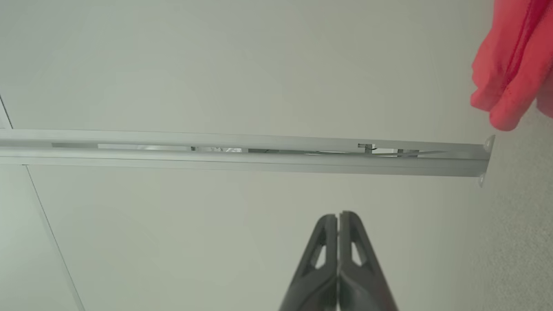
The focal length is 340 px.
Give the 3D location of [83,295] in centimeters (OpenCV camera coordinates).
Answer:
(-52.6, 38.6, 98.3)

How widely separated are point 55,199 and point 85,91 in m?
0.301

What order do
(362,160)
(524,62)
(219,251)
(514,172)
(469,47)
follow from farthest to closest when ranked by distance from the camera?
(219,251) → (362,160) → (469,47) → (514,172) → (524,62)

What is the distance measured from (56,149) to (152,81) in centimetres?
28.0

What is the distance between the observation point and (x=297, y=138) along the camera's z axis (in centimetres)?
70.9

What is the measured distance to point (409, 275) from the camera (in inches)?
28.65

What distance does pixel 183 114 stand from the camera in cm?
74.6

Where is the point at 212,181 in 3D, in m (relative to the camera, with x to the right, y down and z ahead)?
(-0.137, 0.060, 0.779)

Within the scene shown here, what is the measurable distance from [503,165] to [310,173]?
447 millimetres

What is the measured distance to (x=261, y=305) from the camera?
84.9cm

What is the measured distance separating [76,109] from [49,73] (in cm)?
8.0

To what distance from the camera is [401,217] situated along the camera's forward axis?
2.286ft

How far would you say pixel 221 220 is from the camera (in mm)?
804

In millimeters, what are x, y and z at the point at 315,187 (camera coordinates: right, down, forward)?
(83, 69, 730)

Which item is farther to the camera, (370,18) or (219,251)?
(219,251)

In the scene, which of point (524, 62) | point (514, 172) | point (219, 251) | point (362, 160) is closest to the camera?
point (524, 62)

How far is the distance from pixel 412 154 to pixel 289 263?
1.245 feet

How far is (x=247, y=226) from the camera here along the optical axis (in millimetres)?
794

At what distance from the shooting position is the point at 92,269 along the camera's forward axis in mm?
943

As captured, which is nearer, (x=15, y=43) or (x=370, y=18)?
(x=370, y=18)

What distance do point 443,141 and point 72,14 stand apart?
74.6 centimetres

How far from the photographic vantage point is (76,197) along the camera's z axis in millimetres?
880

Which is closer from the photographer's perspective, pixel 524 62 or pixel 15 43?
pixel 524 62
